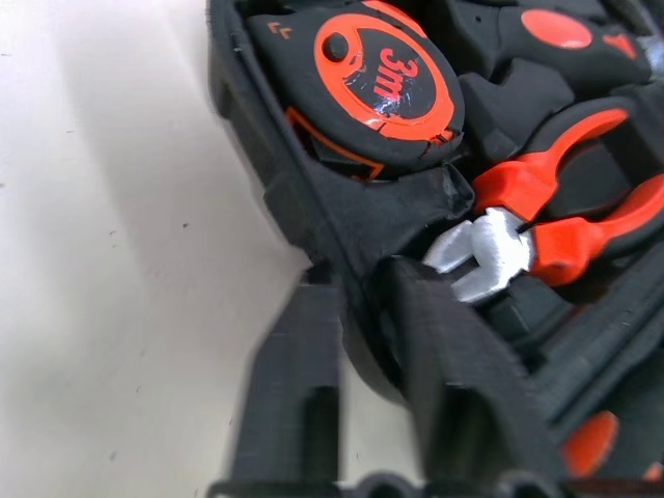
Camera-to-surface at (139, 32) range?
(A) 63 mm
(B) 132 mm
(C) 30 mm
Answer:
B
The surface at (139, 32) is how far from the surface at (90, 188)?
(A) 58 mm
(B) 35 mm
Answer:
A
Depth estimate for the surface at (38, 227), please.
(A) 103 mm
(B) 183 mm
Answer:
A
